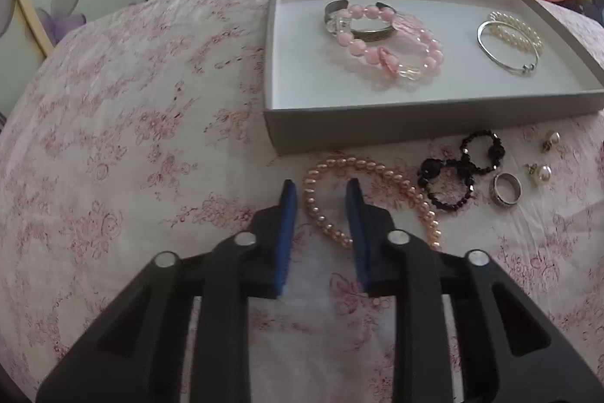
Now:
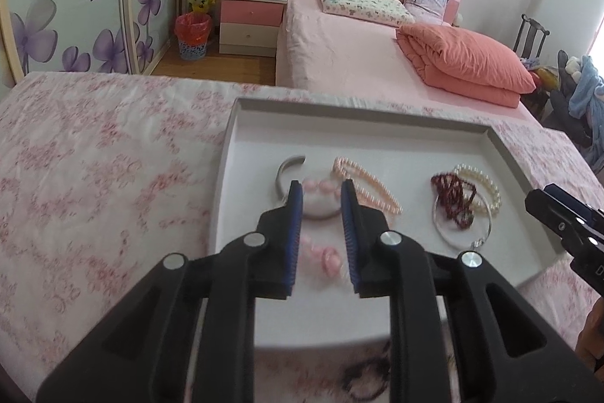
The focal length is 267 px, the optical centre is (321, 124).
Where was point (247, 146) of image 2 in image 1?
[293, 4]
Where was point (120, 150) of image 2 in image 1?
[172, 35]
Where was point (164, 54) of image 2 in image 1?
hidden
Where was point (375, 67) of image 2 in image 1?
out of view
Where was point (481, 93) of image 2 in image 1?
hidden
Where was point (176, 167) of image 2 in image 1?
[228, 29]
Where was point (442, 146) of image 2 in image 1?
[475, 1]
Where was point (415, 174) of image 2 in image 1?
[454, 16]
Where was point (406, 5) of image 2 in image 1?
out of view
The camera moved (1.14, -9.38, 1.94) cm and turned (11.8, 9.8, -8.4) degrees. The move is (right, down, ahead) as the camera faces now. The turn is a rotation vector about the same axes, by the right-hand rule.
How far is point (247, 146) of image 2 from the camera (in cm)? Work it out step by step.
Match in image 1: (293, 4)
Lens distortion: too large to triangulate
Estimated depth ≈ 24.1 cm
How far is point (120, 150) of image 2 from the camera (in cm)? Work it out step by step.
Match in image 1: (172, 35)
Lens distortion: too large to triangulate
Estimated depth ≈ 19.9 cm
